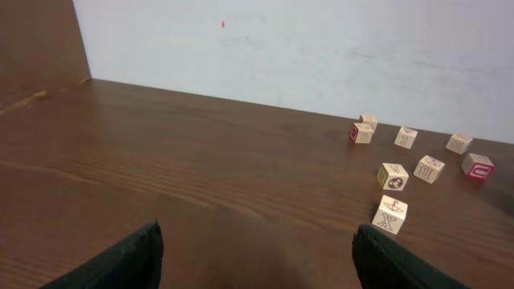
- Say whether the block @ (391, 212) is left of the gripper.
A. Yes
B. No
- B
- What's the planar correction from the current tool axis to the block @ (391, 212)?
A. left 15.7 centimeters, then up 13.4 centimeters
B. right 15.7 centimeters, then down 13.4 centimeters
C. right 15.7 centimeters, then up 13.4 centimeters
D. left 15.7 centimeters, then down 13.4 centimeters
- B
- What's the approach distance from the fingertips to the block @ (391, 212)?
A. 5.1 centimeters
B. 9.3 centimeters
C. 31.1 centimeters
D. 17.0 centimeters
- D
